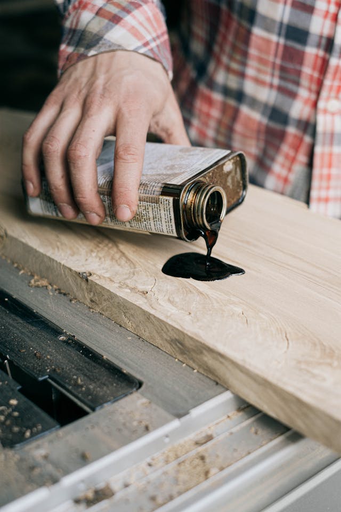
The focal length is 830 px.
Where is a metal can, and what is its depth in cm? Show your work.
Location: (168, 189)
Opposite edges: (27, 204), (246, 181)
Size in the image = sqrt((246 - 27)^2 + (204 - 181)^2) = 220 px
Physical size: about 17.0 cm
Distance from the camera = focal length * physical size / size in the image = 830 * 17.0 / 220 = 64.1 cm
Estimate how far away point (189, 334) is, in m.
0.56
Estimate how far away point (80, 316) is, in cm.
60.7
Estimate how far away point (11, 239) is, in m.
0.69
